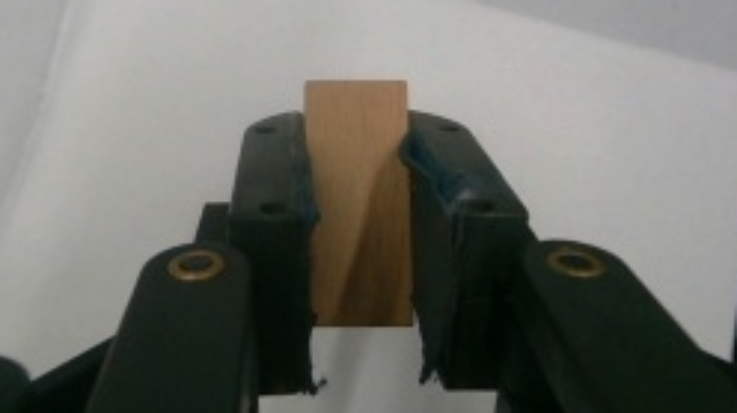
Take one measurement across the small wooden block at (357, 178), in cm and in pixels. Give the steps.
Real span ≈ 3.9 cm
Opposite edges: (355, 80), (361, 324)
Span in the image = √((361 - 355)² + (324 - 80)²) = 244 px
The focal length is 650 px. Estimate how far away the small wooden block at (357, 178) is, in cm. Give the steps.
Depth = focal length · real span / span in the image = 650 · 3.9 / 244 = 10.4 cm
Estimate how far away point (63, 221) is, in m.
0.134
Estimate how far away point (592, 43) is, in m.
0.144
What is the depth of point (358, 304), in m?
0.104
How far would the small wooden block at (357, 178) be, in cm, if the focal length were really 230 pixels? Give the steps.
Depth = focal length · real span / span in the image = 230 · 3.9 / 244 = 3.7 cm
